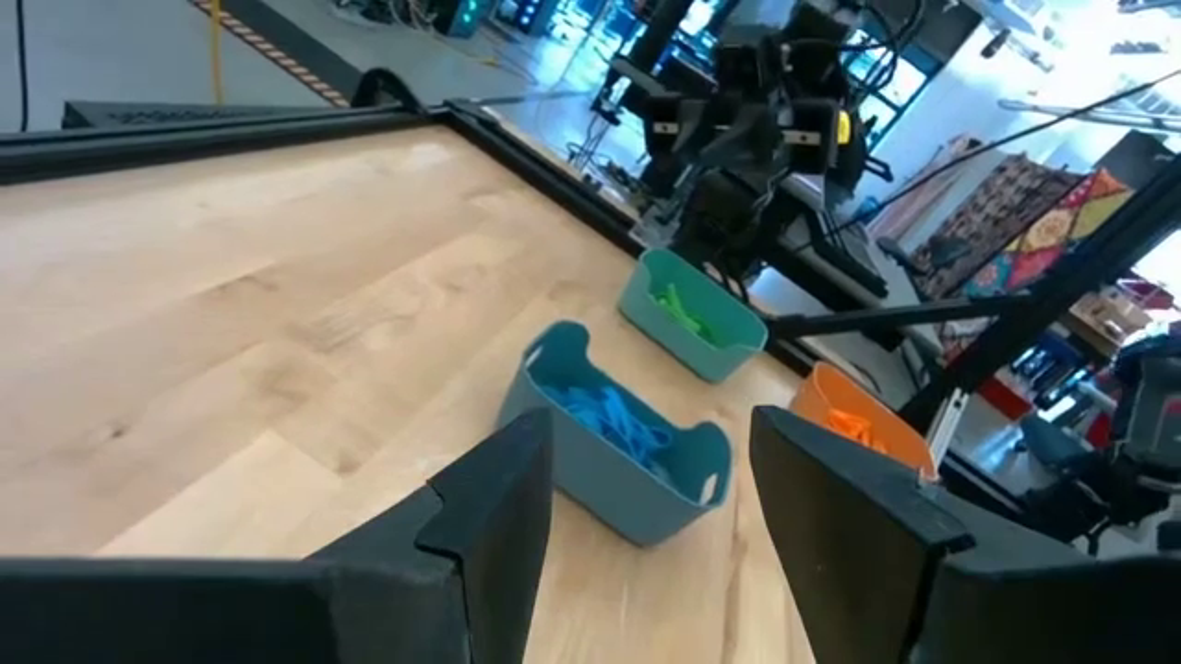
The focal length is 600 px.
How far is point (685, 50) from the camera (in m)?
1.12
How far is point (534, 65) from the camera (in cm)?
518.3
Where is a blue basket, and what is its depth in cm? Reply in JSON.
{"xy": [646, 504], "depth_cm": 36.2}
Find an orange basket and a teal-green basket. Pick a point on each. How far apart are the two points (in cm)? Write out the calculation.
Orange basket: at (858, 421), depth ≈ 67.6 cm
Teal-green basket: at (735, 325), depth ≈ 67.6 cm
Difference in the image plane ≈ 17.8 cm
Depth difference = 67.6 − 67.6 = 0.0 cm
Straight-line distance = √(difference in the image plane² + depth difference²) = √(17.8² + 0.0²) = 17.8 cm
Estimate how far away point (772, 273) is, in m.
1.10
